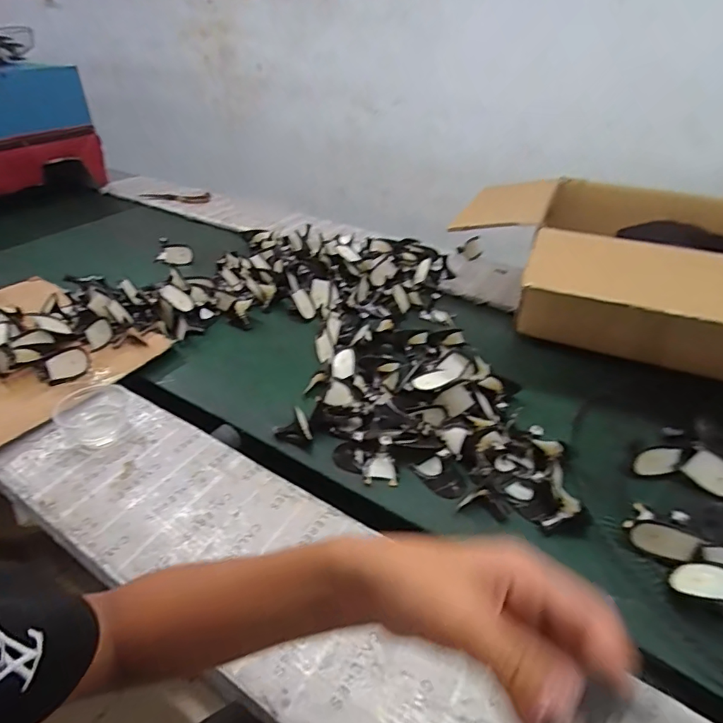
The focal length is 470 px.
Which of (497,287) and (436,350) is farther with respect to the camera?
(497,287)

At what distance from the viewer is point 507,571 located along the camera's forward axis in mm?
258

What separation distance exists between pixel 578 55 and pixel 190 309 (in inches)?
62.09

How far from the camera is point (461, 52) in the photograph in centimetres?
168.0

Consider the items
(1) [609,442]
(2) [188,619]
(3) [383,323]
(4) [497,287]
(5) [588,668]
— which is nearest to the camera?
(5) [588,668]

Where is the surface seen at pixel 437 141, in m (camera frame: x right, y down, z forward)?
(0.303, -0.879, 1.857)

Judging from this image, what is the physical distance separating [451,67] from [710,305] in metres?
1.512

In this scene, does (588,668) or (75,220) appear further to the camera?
(75,220)

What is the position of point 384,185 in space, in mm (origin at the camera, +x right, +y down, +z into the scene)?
(96, -751, 1989)

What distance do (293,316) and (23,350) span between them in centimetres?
45.0

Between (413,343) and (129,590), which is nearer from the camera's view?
(129,590)

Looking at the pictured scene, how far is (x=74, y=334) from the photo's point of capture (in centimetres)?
79.7

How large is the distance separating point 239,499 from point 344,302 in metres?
0.455

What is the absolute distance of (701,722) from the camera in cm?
41.0

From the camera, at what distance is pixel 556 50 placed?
158.9 cm

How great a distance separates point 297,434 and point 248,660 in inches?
11.20

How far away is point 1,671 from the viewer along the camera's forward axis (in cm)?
25.3

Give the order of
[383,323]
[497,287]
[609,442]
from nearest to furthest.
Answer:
[609,442] < [383,323] < [497,287]

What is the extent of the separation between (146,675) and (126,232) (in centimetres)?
125.5

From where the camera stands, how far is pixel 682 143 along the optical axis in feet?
5.227

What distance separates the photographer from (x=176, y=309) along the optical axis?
866 millimetres

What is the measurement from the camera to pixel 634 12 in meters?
1.489

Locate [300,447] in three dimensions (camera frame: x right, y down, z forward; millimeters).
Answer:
(-87, 119, 664)
